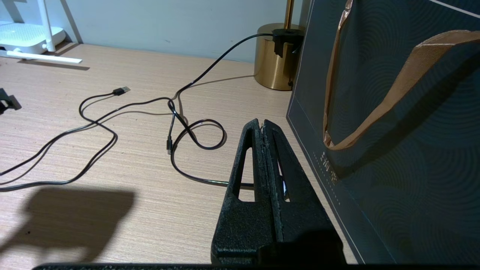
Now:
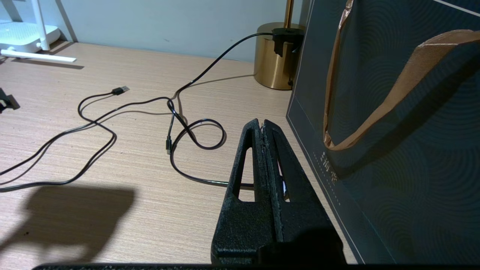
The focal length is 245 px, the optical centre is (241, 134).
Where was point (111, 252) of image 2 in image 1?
[113, 251]
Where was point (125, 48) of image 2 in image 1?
[126, 49]
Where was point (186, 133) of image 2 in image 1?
[186, 133]
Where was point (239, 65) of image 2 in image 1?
[239, 66]
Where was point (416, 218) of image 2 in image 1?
[415, 217]
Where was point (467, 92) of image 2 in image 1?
[465, 92]
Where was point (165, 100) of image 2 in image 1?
[166, 101]
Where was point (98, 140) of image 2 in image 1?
[99, 140]
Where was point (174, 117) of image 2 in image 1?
[174, 118]
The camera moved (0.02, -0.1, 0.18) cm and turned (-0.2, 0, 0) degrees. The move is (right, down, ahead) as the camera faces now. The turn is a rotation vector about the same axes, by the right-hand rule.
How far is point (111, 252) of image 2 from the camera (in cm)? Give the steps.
In image 1: (113, 251)
Lens distortion: small
Without the rotation = (113, 251) rotated by (0.2, 0, 0) degrees = (113, 250)
Shift in x = 113 − 111 = 2 px, too small to triangulate
Depth ≈ 26.6 cm
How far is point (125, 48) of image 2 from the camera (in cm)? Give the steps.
In image 1: (126, 49)
Lens distortion: small
Without the rotation = (126, 49) rotated by (0.2, 0, 0) degrees = (126, 48)
Shift in x = 126 − 125 = 1 px, too small to triangulate
Depth ≈ 62.8 cm
